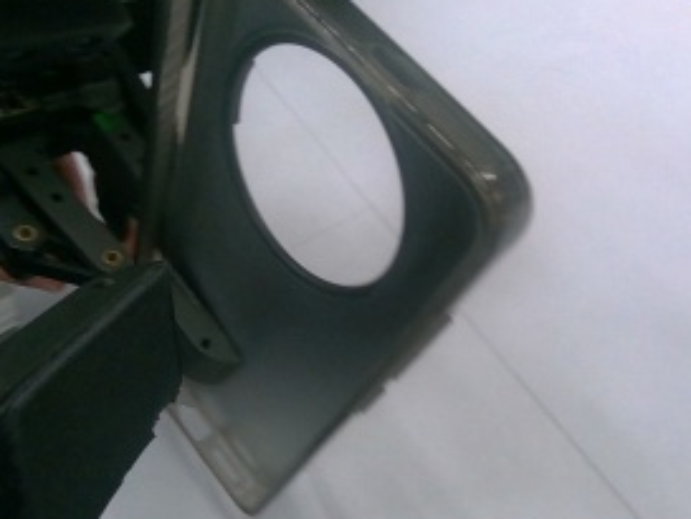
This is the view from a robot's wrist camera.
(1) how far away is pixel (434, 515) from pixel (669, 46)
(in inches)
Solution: I get 13.3 in.
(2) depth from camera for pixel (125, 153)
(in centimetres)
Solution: Approximately 18.5 cm.
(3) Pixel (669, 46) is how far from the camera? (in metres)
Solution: Its depth is about 0.352 m.
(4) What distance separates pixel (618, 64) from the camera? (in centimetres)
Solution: 35.1 cm from the camera.
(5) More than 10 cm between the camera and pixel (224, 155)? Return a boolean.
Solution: True
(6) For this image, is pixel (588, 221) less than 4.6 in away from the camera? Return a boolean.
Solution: False
